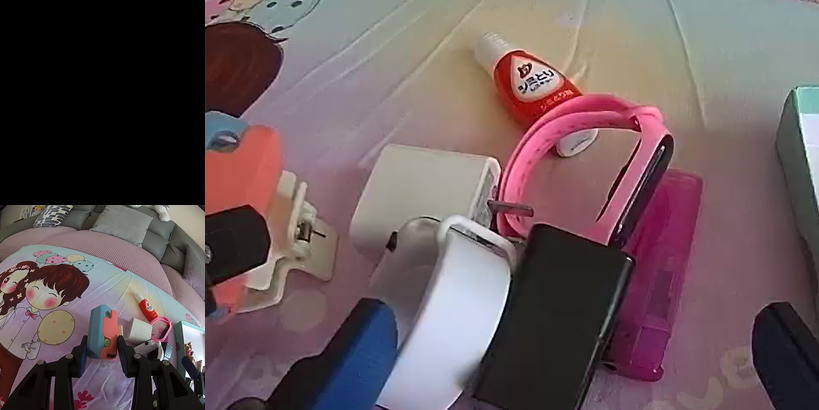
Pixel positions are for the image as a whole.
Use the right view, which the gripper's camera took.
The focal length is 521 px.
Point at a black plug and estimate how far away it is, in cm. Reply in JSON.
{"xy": [556, 324], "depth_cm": 12.4}
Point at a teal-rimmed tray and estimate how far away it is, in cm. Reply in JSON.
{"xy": [802, 172], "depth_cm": 16.8}
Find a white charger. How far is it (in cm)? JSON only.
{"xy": [422, 194], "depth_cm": 16.6}
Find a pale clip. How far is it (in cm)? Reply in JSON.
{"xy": [292, 241], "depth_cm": 16.3}
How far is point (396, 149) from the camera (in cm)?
17.8
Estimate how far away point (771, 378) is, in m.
0.095
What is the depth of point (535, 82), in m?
0.214
